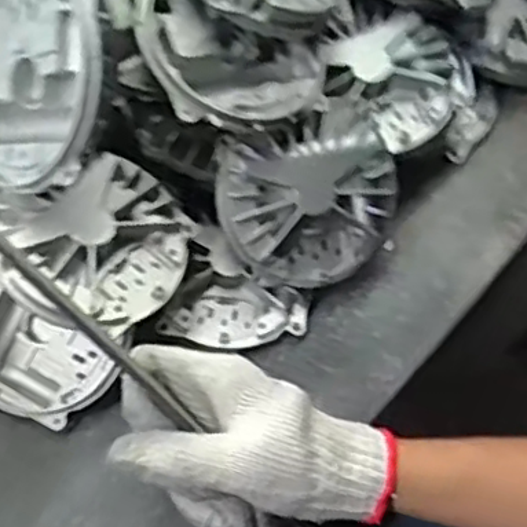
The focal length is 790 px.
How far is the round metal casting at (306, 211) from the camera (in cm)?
48.1
